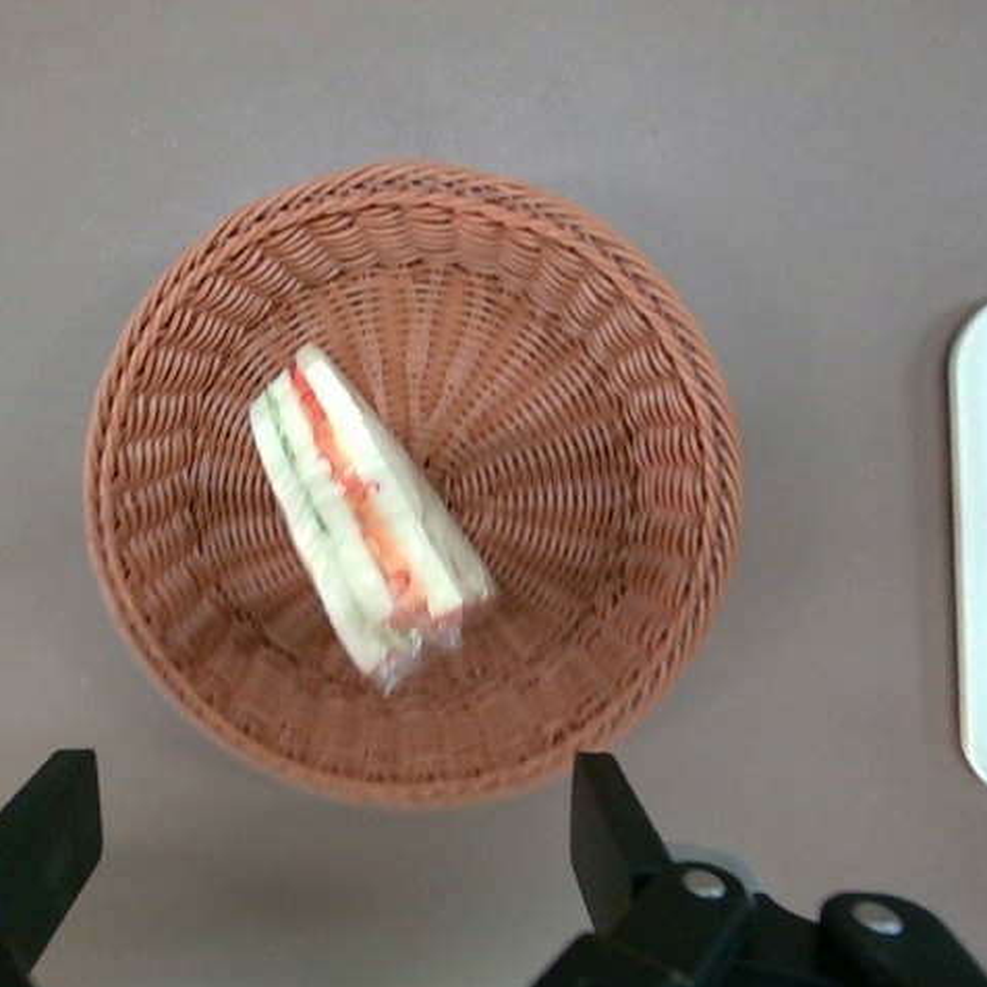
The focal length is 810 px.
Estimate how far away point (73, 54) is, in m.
0.371
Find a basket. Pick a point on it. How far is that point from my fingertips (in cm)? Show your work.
Where the fingertips would meet: at (342, 764), depth ≈ 16.3 cm
Basket: at (583, 455), depth ≈ 38.7 cm
Forward = object depth − fingertip depth = 38.7 − 16.3 = 22.4 cm
Right of the fingertips ≈ 10.0 cm
Down from the fingertips ≈ -7.7 cm
Total distance = √(forward² + right² + down²) = √(22.4² + 10.0² + (-7.7)²) = 25.7 cm
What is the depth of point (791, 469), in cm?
40.1
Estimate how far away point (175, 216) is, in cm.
38.5
